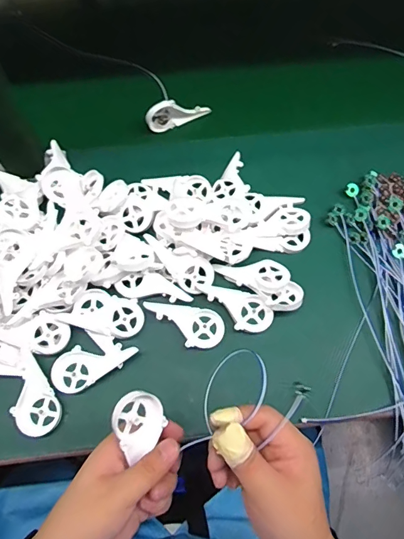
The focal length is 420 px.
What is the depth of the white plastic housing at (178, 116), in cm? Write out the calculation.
Endpoints: (149, 129), (207, 107)
Physical size ≈ 9.0 cm
Apparent size = sqrt((207 - 149)^2 + (129 - 107)^2) = 62 px
Depth = focal length * physical size / apparent size = 420 * 9.0 / 62 = 61.0 cm
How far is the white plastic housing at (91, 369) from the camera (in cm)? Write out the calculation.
Endpoints: (61, 392), (134, 347)
Physical size ≈ 9.6 cm
Apparent size = sqrt((134 - 61)^2 + (392 - 347)^2) = 86 px
Depth = focal length * physical size / apparent size = 420 * 9.6 / 86 = 46.9 cm
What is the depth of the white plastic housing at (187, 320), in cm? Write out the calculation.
Endpoints: (145, 308), (221, 317)
Physical size ≈ 8.9 cm
Apparent size = sqrt((221 - 145)^2 + (317 - 308)^2) = 77 px
Depth = focal length * physical size / apparent size = 420 * 8.9 / 77 = 48.5 cm
